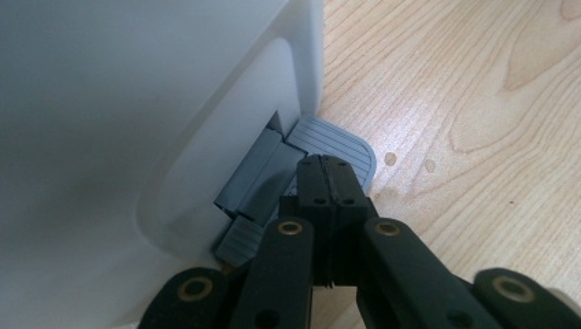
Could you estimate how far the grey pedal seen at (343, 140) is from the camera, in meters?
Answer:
It's about 0.115 m away.
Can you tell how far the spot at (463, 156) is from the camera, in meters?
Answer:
The depth is 0.122 m.
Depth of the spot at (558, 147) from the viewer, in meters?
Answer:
0.119 m.
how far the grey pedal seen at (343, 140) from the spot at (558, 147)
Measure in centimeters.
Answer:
8.7 cm or so.
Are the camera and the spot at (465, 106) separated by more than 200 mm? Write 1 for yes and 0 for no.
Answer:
0
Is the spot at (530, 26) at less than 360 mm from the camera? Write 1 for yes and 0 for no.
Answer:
1
